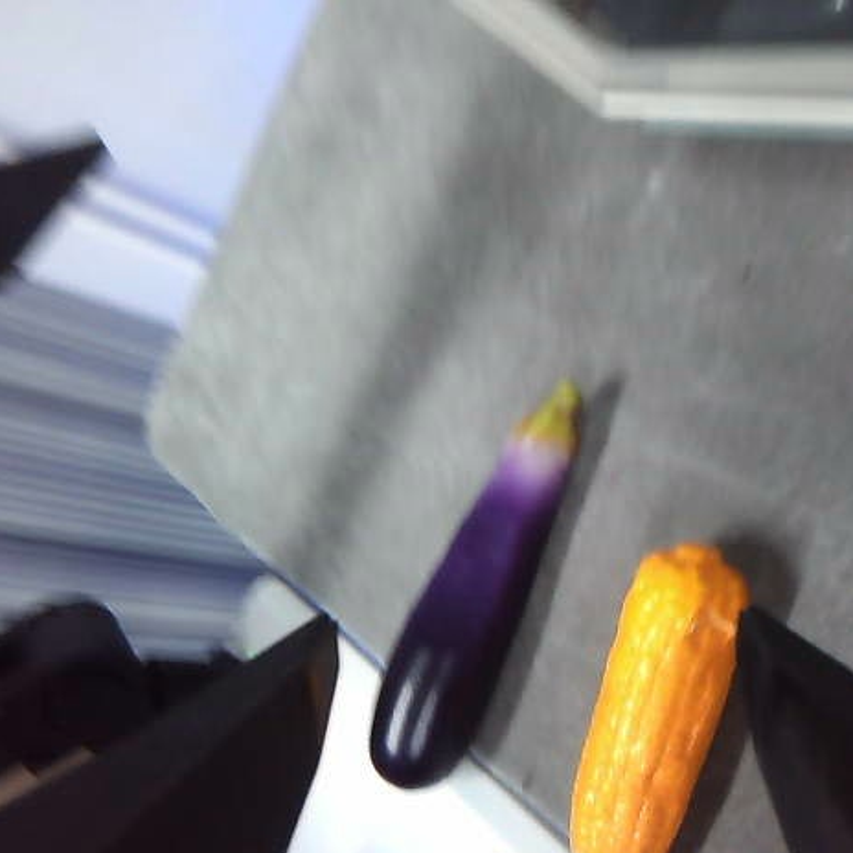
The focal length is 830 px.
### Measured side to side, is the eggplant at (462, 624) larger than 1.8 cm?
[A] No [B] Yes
[B] Yes

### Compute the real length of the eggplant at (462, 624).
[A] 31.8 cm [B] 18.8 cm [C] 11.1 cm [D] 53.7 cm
[B] 18.8 cm

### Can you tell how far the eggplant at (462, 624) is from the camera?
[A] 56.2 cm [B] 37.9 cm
[B] 37.9 cm

